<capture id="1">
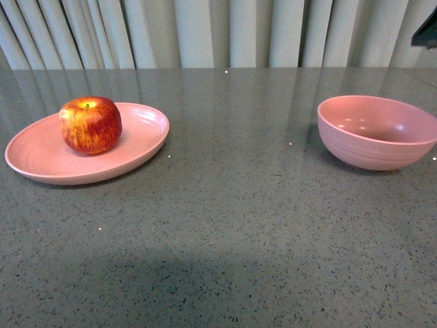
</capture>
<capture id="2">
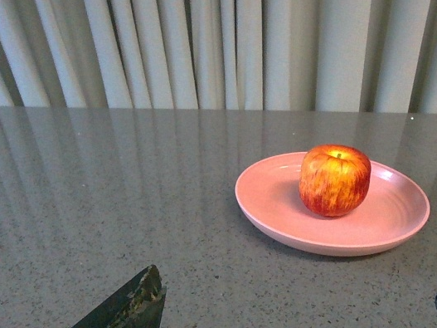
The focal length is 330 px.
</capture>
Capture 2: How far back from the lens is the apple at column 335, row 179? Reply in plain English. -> I'd say 29.7 centimetres.
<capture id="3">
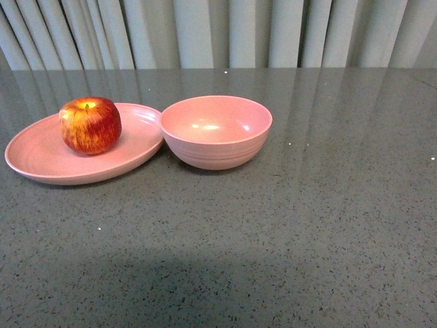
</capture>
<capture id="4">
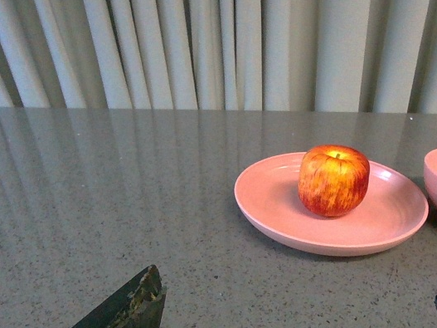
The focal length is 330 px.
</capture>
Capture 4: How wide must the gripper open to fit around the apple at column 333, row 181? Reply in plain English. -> Around 6.6 centimetres, I'd say.
